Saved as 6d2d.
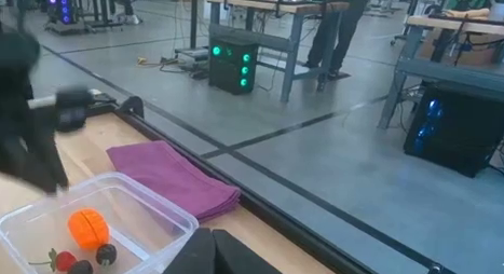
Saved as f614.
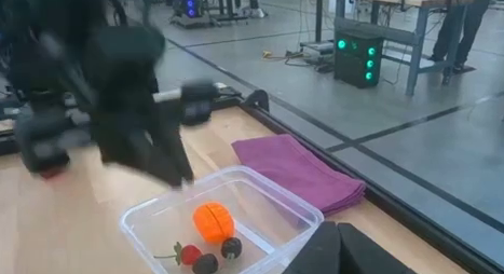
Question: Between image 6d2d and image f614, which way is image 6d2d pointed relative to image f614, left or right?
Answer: right

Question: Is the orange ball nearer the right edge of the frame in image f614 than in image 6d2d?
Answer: yes

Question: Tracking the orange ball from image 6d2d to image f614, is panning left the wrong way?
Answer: yes

